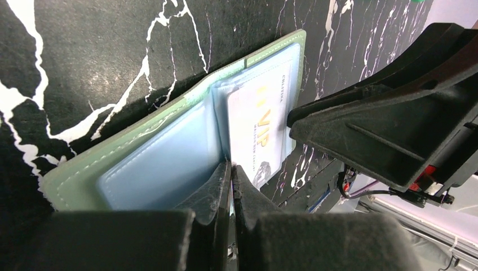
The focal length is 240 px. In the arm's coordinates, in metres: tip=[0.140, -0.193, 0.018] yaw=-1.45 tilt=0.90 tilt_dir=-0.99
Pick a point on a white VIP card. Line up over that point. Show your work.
White VIP card: at (257, 98)
Where the gripper would land: (222, 162)
Error right in the image ≈ 0.020 m
Error up in the image ≈ 0.039 m
Image right, in the arm's axes = (cos(yaw), sin(yaw)) = (cos(-1.45), sin(-1.45)) = (0.121, -0.993)
Image up, in the arm's axes = (-sin(yaw), cos(yaw)) = (0.993, 0.121)
Move = error right × image right + error up × image up = 0.020 × (0.121, -0.993) + 0.039 × (0.993, 0.121) = (0.041, -0.015) m
New position = tip + move = (0.140, -0.193) + (0.041, -0.015) = (0.181, -0.208) m
Length of the move = √(0.041² + (-0.015)²) = 0.044 m
Lined up before moving (within 0.02 m)? 0.044 ≥ 0.02, so no
